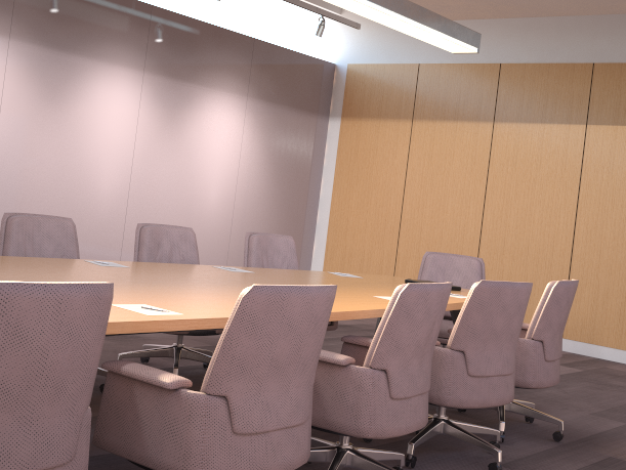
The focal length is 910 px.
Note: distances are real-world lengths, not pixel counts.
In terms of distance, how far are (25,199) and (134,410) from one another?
5.84 meters

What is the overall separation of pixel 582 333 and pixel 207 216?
13.8 ft

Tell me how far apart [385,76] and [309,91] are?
97 centimetres

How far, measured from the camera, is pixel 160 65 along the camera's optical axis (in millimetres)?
9375

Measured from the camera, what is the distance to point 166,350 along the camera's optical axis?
591cm

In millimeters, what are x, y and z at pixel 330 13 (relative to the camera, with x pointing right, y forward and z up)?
(183, 9405, 2317)

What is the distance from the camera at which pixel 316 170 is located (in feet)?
37.9

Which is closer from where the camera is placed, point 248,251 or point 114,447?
point 114,447

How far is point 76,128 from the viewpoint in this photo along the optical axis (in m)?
8.67

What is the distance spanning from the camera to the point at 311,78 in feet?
37.0

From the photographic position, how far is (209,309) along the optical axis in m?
3.60

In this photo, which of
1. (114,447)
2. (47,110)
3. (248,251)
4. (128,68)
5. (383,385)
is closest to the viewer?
(114,447)

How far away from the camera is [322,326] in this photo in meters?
3.07

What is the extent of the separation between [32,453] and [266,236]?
4.59m

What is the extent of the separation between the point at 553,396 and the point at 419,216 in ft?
13.7

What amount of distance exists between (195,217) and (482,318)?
6027mm

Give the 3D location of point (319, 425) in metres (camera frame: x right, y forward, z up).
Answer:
(0.02, 3.70, -0.76)

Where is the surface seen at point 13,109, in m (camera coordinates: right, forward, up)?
(-2.69, 8.13, 1.13)

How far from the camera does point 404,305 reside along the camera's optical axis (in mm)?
3608

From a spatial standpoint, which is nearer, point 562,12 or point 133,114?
point 562,12

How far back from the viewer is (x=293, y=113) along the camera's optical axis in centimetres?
1109

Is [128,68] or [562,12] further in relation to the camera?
[128,68]

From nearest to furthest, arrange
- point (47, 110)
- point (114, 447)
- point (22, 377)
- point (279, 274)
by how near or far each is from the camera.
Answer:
point (22, 377), point (114, 447), point (279, 274), point (47, 110)
